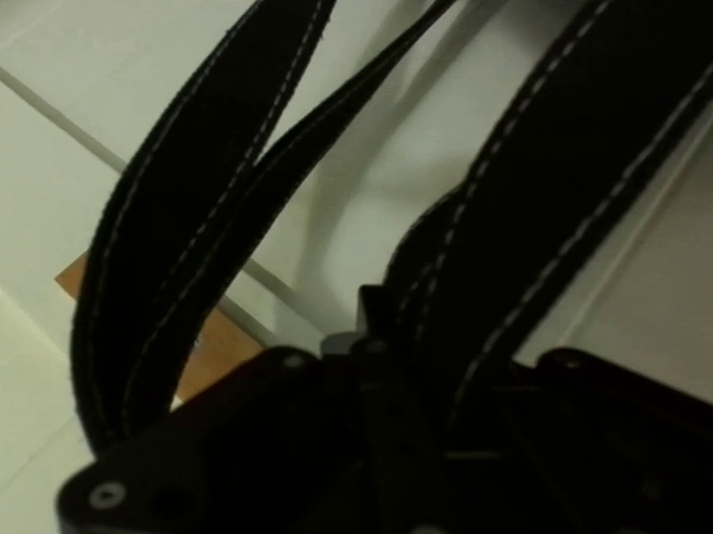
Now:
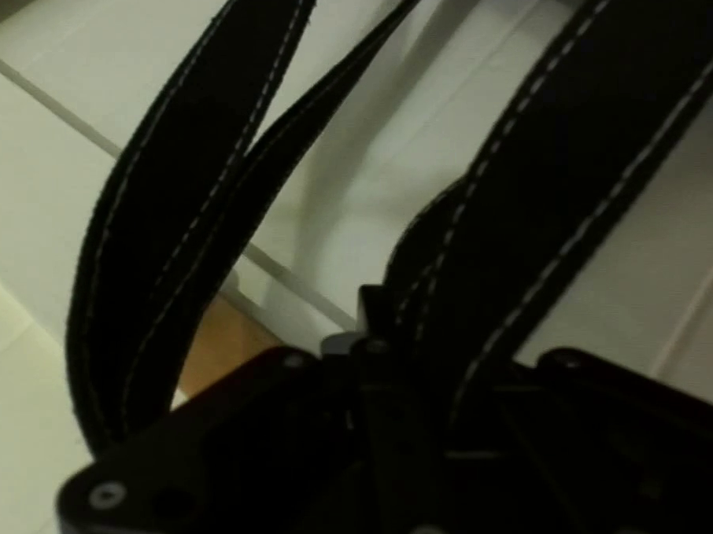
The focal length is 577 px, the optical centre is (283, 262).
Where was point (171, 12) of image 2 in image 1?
[138, 2]
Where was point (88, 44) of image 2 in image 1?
[58, 32]
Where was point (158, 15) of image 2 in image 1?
[126, 4]
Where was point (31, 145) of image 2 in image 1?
[2, 129]
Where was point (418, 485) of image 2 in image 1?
on the gripper
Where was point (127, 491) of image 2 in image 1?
on the gripper
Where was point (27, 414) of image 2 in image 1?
out of view
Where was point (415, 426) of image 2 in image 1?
on the gripper
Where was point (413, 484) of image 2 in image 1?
on the gripper
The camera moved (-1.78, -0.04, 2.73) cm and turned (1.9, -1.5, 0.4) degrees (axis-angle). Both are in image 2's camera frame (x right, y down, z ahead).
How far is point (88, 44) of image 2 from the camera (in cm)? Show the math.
Match in image 1: (58, 32)
Lens distortion: small
With the camera's turn undone = (58, 32) rotated by (-1.9, 1.5, -0.4) degrees = (76, 57)
Parallax in y = 57 - 44 = 13 px
Pixels from centre = 57 - 262 = -205 px
Depth = (focal length × move down - pixels from centre × move ahead) / parallax = (577 × (-0.04) - (-205) × 2.73) / 13 = (-23.08 - (-559.65)) / 13 = 536.57 / 13 = 41.3 cm
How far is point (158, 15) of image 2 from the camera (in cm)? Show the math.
Match in image 1: (126, 4)
Lens distortion: small
With the camera's turn undone = (126, 4) rotated by (-1.9, 1.5, -0.4) degrees = (142, 29)
Parallax in x = 142 - 158 = -16 px
Pixels from centre = 142 - 283 = -141 px
Depth = (focal length × move right - pixels from centre × move ahead) / parallax = (577 × (-1.78) - (-141) × 2.73) / (-16) = (-1027.06 - (-384.93)) / (-16) = -642.13 / (-16) = 40.1 cm
